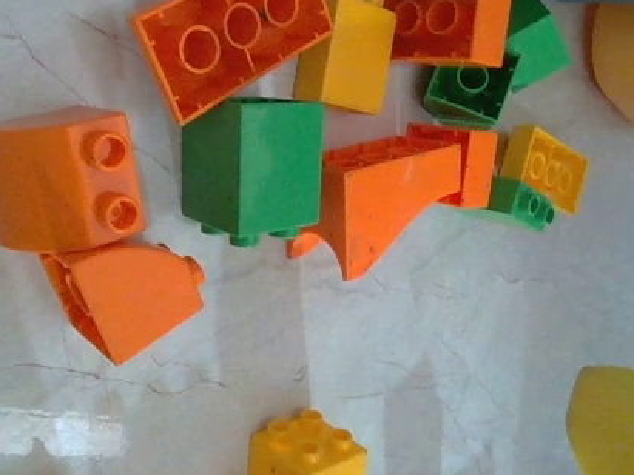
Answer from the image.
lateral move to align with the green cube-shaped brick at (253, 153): 0.1 inches to the left
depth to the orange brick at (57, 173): 5.7 inches
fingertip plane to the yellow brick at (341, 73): 5.4 inches
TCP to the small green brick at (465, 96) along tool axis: 6.9 inches
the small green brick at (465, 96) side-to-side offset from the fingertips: 3.4 inches to the right
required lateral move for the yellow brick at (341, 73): right
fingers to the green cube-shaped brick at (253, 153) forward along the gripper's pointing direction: 3.5 inches
